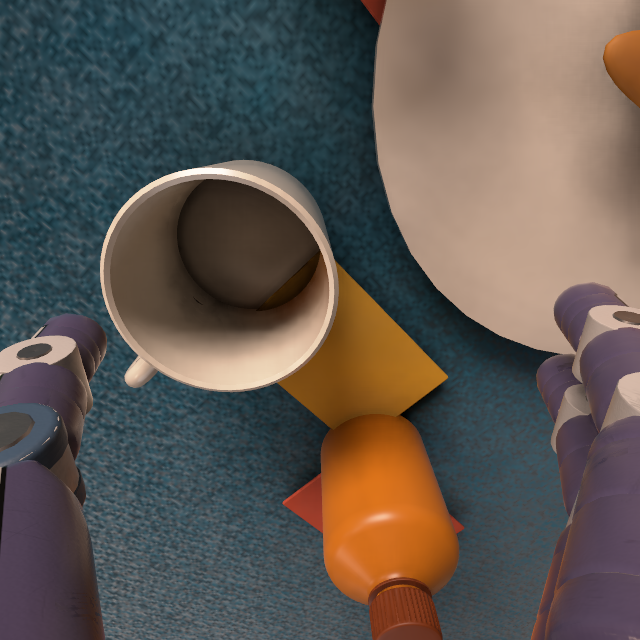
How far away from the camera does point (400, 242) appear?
269 millimetres

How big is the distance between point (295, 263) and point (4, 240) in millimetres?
182

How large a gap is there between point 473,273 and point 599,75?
0.371ft

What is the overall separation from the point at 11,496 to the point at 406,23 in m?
0.24

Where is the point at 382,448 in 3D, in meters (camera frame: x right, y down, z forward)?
(0.041, 0.084, 0.276)

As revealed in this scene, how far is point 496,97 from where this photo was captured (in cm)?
21.3

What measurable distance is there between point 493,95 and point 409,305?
0.13 m

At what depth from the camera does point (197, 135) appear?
242 millimetres

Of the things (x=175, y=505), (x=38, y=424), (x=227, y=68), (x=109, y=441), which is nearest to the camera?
(x=38, y=424)

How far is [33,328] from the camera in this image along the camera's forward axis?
0.945ft

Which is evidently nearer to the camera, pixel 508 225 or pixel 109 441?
pixel 508 225

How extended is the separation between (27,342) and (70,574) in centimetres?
7.3

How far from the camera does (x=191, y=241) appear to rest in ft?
0.85

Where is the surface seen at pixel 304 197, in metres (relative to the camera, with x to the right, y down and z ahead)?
(-0.007, -0.058, 0.200)

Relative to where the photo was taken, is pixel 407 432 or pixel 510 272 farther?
pixel 407 432

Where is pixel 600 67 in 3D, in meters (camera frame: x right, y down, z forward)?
(0.138, -0.124, 0.208)

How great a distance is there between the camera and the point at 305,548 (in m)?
0.38

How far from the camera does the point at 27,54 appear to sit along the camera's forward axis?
0.22m

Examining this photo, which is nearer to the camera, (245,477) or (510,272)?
(510,272)

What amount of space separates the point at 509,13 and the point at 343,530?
0.27 metres

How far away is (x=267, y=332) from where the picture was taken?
0.24 meters

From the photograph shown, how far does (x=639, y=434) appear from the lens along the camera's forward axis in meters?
0.06

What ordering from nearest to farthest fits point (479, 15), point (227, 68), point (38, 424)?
point (38, 424)
point (479, 15)
point (227, 68)
